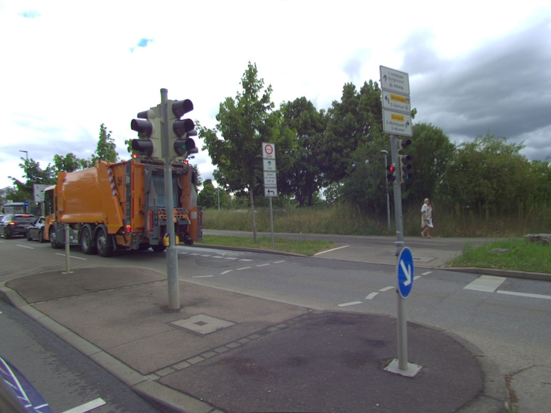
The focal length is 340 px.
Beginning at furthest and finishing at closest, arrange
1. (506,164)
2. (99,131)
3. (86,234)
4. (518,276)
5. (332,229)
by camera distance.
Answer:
(99,131), (332,229), (506,164), (86,234), (518,276)

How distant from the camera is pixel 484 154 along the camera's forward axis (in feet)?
49.6

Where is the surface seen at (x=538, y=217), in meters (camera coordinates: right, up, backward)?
(10.75, -0.43, -13.71)

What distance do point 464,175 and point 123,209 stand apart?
557 inches

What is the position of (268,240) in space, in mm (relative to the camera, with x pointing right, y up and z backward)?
(-317, -1562, -16368)

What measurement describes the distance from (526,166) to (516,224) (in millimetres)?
2993

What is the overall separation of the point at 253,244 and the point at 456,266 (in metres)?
8.59

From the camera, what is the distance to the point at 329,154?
23.0 m

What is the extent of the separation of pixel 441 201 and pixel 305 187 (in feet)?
37.7

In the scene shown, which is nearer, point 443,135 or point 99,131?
point 443,135

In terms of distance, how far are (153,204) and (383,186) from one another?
1078cm

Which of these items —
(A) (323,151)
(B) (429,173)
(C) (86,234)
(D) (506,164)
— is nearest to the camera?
(C) (86,234)

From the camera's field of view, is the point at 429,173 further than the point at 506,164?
Yes

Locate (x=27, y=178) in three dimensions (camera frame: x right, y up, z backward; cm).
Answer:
(-2525, 282, -3577)

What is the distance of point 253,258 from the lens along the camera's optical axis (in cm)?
1120

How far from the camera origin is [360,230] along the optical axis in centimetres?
1742

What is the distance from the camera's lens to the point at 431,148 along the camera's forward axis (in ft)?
54.1

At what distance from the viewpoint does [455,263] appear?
842 centimetres

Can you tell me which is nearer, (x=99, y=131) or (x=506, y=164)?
(x=506, y=164)

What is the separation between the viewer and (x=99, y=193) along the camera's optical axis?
1249 cm

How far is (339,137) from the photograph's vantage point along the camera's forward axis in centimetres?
2245

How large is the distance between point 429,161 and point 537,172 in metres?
4.65

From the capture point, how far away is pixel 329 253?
1148 centimetres
